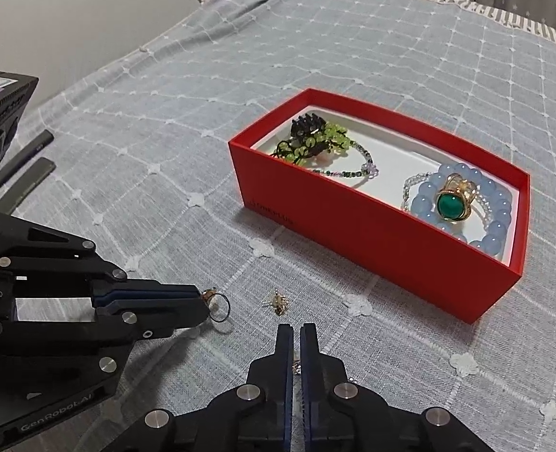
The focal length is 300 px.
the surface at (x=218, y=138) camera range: 287 millimeters
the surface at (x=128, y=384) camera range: 135 millimeters
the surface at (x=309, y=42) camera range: 557 millimeters
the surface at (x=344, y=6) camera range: 645 millimeters
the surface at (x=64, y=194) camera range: 269 millimeters
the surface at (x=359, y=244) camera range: 163 millimeters
